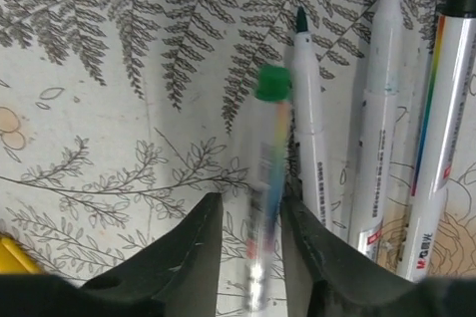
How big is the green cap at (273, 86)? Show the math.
Real size ≈ 1.0 cm
Edge pixels: (271, 101), (276, 66)
Size in pixels = √((276 - 271)² + (101 - 66)²) = 35 px
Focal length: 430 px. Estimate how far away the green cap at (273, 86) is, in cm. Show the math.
Distance from the camera = focal length × real size / size in pixels = 430 × 1.0 / 35 = 12.3 cm
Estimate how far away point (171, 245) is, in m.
0.097
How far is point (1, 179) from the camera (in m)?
0.160
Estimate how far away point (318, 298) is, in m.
0.069
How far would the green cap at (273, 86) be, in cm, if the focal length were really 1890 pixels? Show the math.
Distance from the camera = focal length × real size / size in pixels = 1890 × 1.0 / 35 = 54.0 cm
